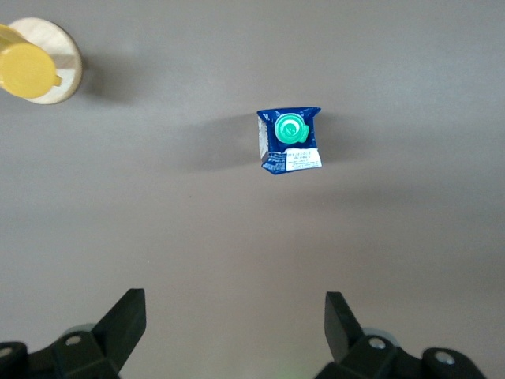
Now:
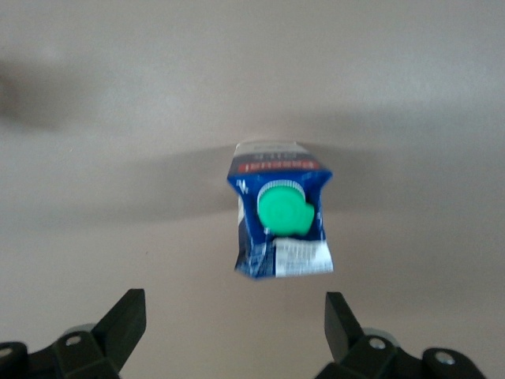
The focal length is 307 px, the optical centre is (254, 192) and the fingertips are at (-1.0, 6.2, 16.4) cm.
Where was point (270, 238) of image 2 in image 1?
[283, 148]
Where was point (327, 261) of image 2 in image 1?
[318, 160]
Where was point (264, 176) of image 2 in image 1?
[279, 111]
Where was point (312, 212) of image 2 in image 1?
[307, 130]
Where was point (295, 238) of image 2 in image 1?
[298, 147]
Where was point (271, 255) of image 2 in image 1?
[284, 158]
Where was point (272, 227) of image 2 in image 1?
[284, 141]
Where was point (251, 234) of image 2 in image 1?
[271, 146]
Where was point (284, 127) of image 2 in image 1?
[294, 99]
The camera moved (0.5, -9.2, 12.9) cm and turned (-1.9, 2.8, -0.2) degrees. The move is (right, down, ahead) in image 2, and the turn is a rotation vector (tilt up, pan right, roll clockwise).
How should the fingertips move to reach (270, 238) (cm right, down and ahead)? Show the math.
Match in image 1: (283, 148)
Lens distortion: small
Corrected for the turn = (283, 148) rotated by (1.9, -2.8, 0.2) degrees = (268, 138)
Disparity in y = 138 - 238 = -100 px
Pixels from centre = 138 - 192 = -54 px
Depth = (focal length · move down - pixels from centre · move ahead) / disparity = (307 · (-9.2) - (-54) · 12.9) / (-100) = (-2824.4 - (-696.6)) / (-100) = -2127.8 / (-100) = 21.3 cm
Right of the camera = (x - centre x) · depth / focal length = (270 - 254) · 21.3 / 307 = 1.1 cm
Down from the camera = (y - centre y) · depth / focal length = (238 - 192) · 21.3 / 307 = 3.2 cm
From the fingertips = (right, down, depth) - fingertips = (1.1, 3.2, 21.3) - (-1.0, 6.2, 16.4) = (2.1, -3.0, 4.9) cm
Between the fingers? no
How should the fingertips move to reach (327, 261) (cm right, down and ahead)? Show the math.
Match in image 1: (318, 160)
Lens distortion: small
Corrected for the turn = (318, 160) rotated by (1.9, -2.8, 0.2) degrees = (303, 150)
Disparity in y = 150 - 261 = -111 px
Pixels from centre = 150 - 192 = -42 px
Depth = (focal length · move down - pixels from centre · move ahead) / disparity = (307 · (-9.2) - (-42) · 12.9) / (-111) = (-2824.4 - (-541.8)) / (-111) = -2282.6 / (-111) = 20.6 cm
Right of the camera = (x - centre x) · depth / focal length = (327 - 254) · 20.6 / 307 = 4.9 cm
Down from the camera = (y - centre y) · depth / focal length = (261 - 192) · 20.6 / 307 = 4.6 cm
From the fingertips = (right, down, depth) - fingertips = (4.9, 4.6, 20.6) - (-1.0, 6.2, 16.4) = (5.9, -1.6, 4.2) cm
Between the fingers? no
